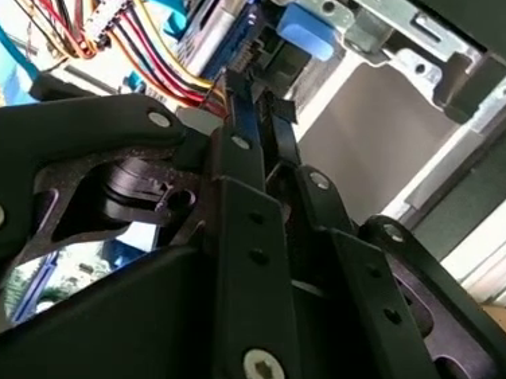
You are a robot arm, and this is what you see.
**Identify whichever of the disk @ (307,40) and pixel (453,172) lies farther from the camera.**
pixel (453,172)

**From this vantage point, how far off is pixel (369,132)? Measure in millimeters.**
252

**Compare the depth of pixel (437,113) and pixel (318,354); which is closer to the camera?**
pixel (318,354)

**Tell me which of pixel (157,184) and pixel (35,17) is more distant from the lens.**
pixel (35,17)

